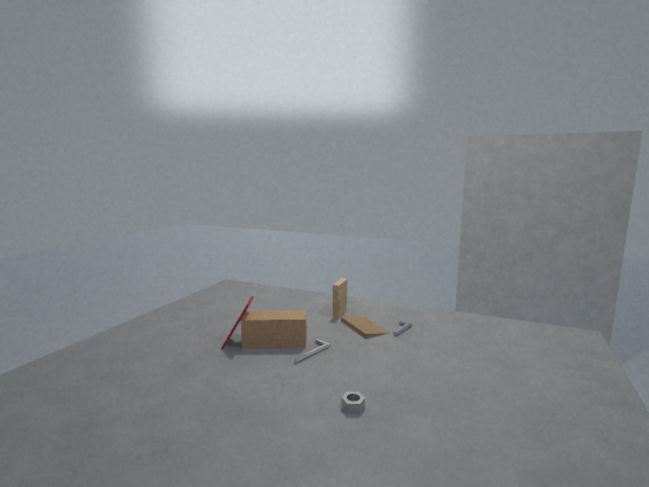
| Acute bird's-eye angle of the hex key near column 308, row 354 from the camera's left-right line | 47 deg |
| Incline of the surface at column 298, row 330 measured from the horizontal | 90 deg |
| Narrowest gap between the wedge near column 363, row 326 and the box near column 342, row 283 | 0.4 in |
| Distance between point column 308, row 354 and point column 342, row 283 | 7.6 in |
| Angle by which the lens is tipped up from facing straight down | 78 deg |
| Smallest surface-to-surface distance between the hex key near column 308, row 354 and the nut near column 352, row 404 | 4.7 in |
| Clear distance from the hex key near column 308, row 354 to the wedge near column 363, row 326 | 2.7 in |
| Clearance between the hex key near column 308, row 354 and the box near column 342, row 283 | 4.2 in |
